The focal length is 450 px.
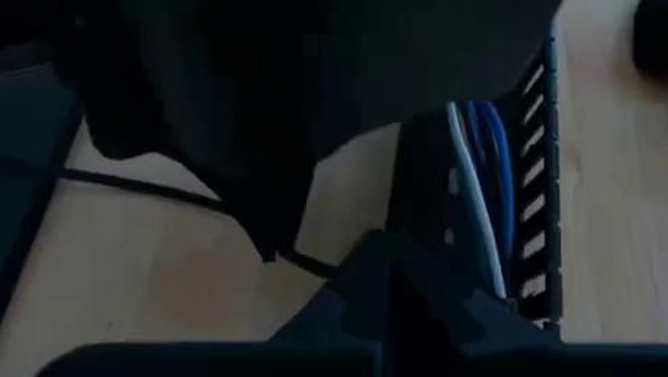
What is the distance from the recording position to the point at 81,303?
17.0 cm

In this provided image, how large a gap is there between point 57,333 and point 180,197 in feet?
0.216

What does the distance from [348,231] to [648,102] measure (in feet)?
0.508

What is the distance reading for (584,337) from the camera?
0.164 meters

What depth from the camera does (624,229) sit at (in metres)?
0.180

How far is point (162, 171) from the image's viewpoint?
0.630 ft

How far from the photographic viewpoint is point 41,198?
7.34 inches

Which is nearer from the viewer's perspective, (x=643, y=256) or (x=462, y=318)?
(x=462, y=318)

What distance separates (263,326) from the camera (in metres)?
0.166

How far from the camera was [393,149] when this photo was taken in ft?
0.639

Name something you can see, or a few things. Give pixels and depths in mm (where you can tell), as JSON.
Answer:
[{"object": "ziptie", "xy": [147, 186], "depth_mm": 189}, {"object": "slotted duct", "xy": [535, 186]}]

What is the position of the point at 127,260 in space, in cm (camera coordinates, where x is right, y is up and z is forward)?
(-8.1, -2.8, 17.6)

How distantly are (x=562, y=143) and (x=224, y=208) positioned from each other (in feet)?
0.491

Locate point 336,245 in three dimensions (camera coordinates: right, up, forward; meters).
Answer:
(0.001, -0.022, 0.178)

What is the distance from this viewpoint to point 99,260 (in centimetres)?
17.6

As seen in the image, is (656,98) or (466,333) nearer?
(466,333)

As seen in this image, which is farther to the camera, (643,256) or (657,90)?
(657,90)
